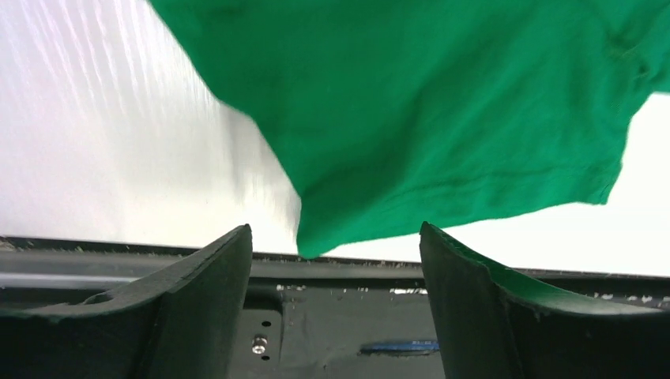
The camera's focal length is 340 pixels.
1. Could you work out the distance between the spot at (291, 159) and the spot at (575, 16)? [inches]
~5.0 in.
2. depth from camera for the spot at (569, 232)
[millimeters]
~209 mm.
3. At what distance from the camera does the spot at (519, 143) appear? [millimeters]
~162 mm.
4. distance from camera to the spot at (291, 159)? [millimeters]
~160 mm.
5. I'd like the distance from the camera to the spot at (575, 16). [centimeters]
~13.0 cm.
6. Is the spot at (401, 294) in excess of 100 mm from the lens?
Yep.
